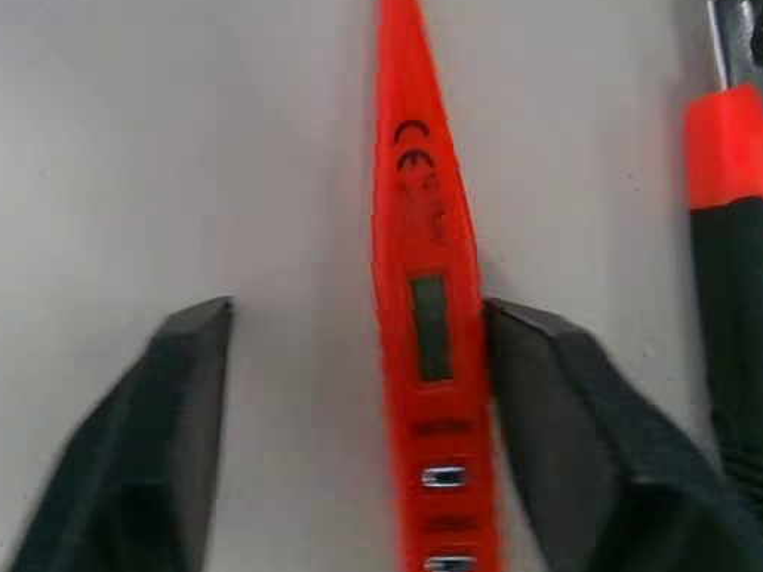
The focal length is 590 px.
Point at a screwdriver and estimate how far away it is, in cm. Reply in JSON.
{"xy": [437, 390], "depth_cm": 9.3}
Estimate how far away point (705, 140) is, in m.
0.092
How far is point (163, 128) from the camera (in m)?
0.100
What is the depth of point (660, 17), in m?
0.097
